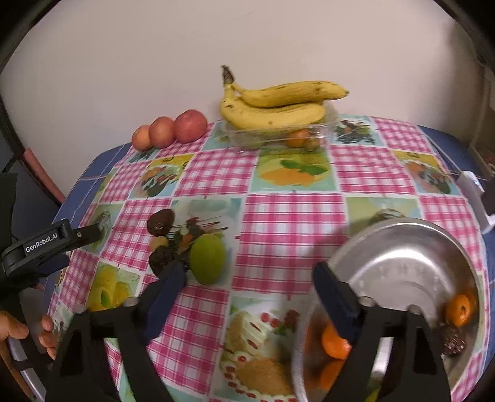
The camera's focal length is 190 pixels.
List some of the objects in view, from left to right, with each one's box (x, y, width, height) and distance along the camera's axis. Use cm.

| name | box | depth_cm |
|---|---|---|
| dark purple fruit | [147, 209, 27, 28] | 23.1 |
| dark purple fruit | [148, 246, 28, 31] | 19.2 |
| red apple | [149, 116, 26, 32] | 38.4 |
| red apple | [174, 109, 34, 34] | 36.0 |
| yellow banana | [220, 69, 106, 60] | 26.0 |
| clear plastic container | [221, 101, 119, 51] | 26.6 |
| yellow banana | [232, 79, 117, 29] | 24.3 |
| orange fruit | [286, 129, 24, 19] | 27.3 |
| orange fruit | [321, 323, 30, 37] | 10.8 |

